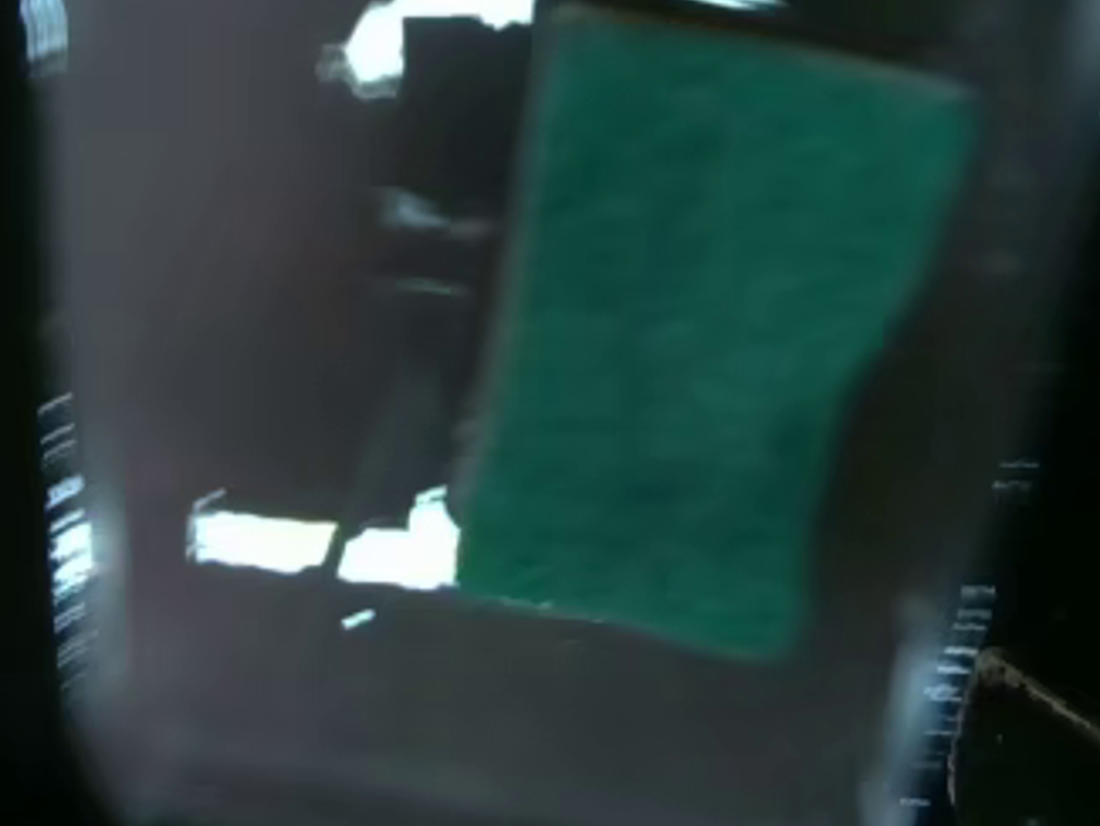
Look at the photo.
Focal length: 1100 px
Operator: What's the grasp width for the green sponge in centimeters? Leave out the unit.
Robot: 6.2
